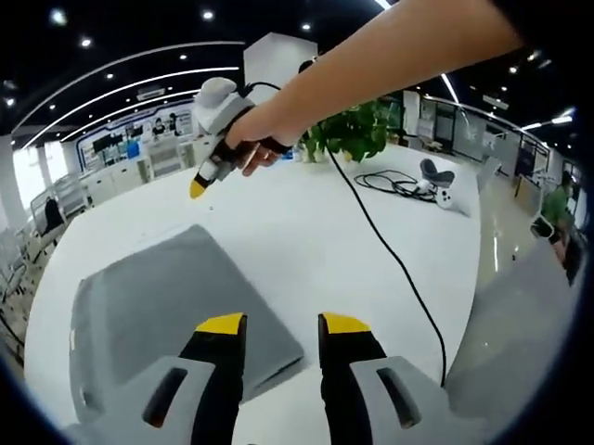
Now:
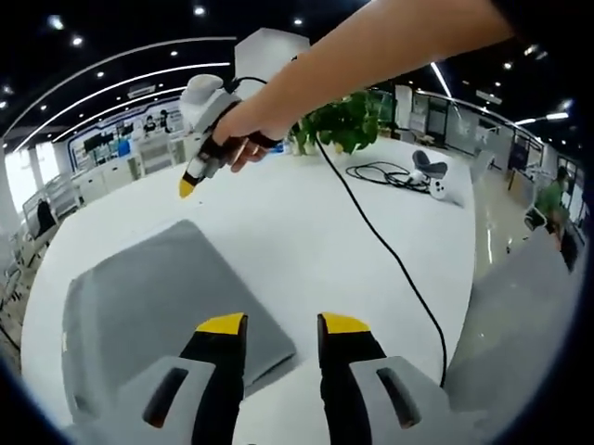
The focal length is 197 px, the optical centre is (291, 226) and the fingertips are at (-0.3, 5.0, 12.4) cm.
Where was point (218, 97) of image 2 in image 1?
[232, 101]
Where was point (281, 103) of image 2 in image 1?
[294, 109]
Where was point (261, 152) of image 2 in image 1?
[272, 157]
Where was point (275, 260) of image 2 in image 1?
[284, 267]
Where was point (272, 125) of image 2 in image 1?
[283, 131]
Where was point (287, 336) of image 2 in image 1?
[295, 340]
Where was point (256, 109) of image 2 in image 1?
[269, 115]
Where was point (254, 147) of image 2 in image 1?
[266, 152]
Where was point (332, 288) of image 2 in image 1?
[339, 294]
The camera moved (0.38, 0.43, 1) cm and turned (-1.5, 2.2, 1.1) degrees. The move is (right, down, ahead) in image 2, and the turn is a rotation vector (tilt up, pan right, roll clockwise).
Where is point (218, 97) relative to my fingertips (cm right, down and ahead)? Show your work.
Match in image 1: (232, 101)
Lens distortion: too large to triangulate
Depth ≈ 20.8 cm
Right of the camera ≈ -9.7 cm
Down from the camera ≈ -17.2 cm
From the fingertips = (right, down, depth) - fingertips = (-9.7, -17.2, 20.8) - (-0.3, 5.0, 12.4) = (-9.4, -22.2, 8.4) cm
Would the fingertips close on that exact spot? no
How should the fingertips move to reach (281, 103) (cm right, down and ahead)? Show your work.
Match in image 1: (294, 109)
Lens distortion: too large to triangulate
Depth ≈ 17.6 cm
Right of the camera ≈ -1.0 cm
Down from the camera ≈ -12.8 cm
From the fingertips = (right, down, depth) - fingertips = (-1.0, -12.8, 17.6) - (-0.3, 5.0, 12.4) = (-0.7, -17.8, 5.2) cm
Would the fingertips close on that exact spot? no
